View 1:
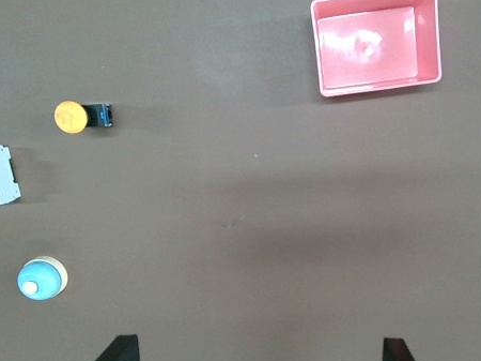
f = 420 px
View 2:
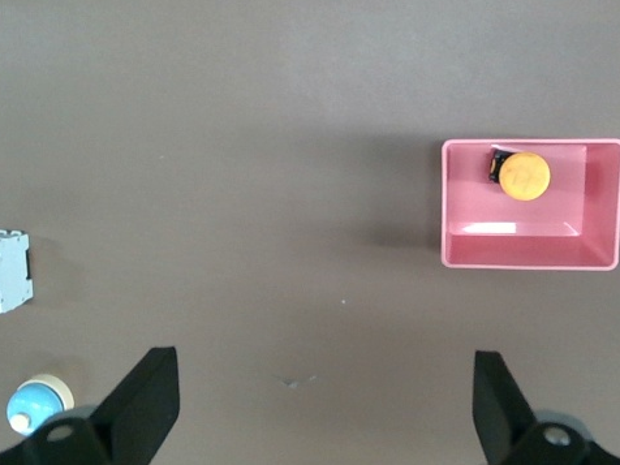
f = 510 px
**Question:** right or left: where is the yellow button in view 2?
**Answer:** right

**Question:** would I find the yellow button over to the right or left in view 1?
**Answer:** left

